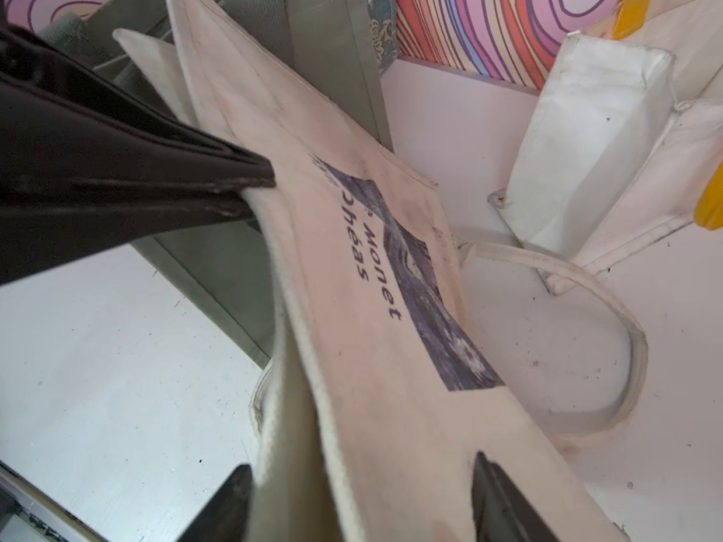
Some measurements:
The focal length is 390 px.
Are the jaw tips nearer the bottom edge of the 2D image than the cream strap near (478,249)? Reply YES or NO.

YES

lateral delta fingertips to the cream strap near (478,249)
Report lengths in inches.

5.0 in to the right

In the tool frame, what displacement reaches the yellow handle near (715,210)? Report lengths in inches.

13.0 in to the right, 1.5 in down, 11.8 in forward

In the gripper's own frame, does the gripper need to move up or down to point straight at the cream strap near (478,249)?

down

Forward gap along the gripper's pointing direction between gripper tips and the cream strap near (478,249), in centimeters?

37.7 cm

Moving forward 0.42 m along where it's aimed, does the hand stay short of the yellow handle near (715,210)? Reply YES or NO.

NO

